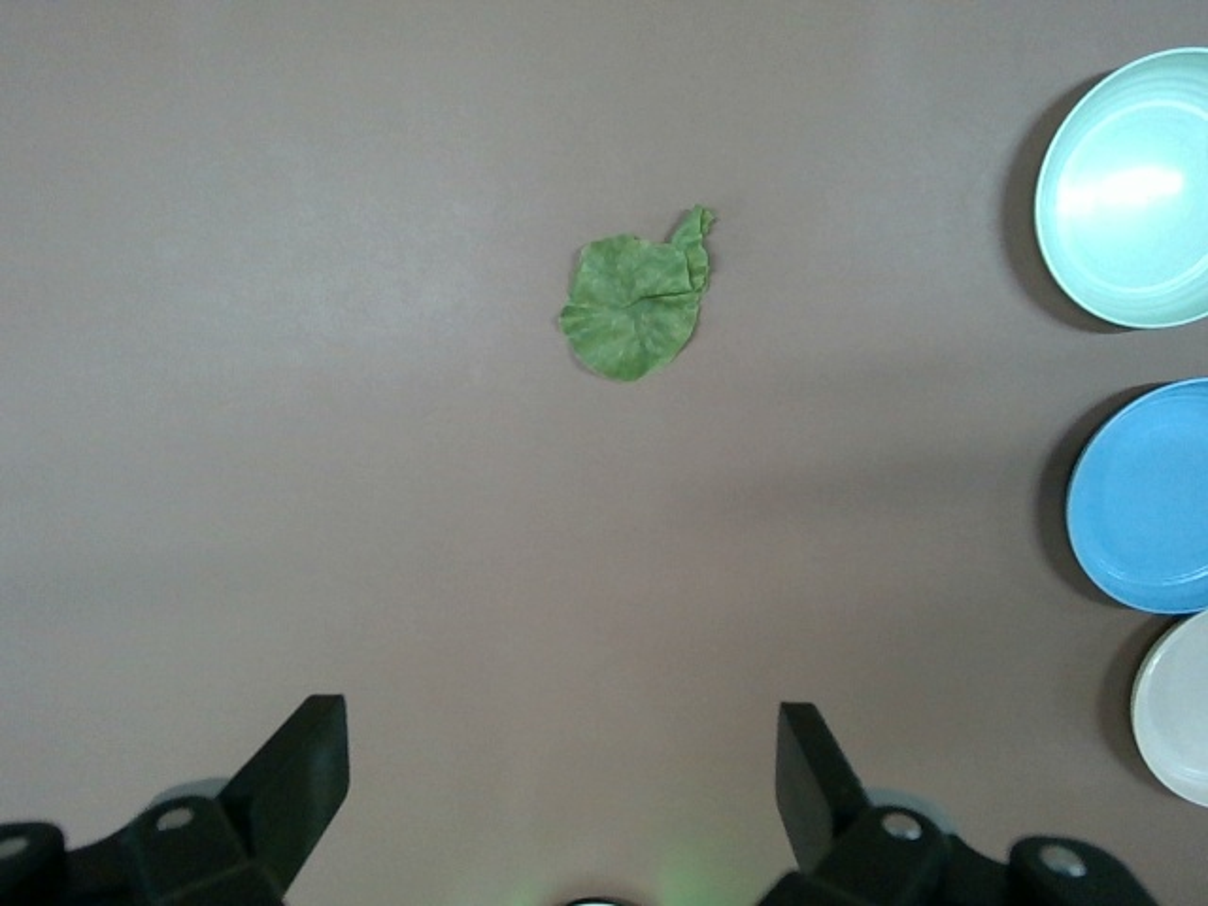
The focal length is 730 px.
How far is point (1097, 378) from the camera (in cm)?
59.3
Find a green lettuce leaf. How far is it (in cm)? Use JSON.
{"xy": [627, 321], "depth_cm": 57.7}
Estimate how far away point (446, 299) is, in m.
0.585
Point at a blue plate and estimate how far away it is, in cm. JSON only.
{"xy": [1139, 489], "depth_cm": 60.2}
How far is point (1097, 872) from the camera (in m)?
0.093
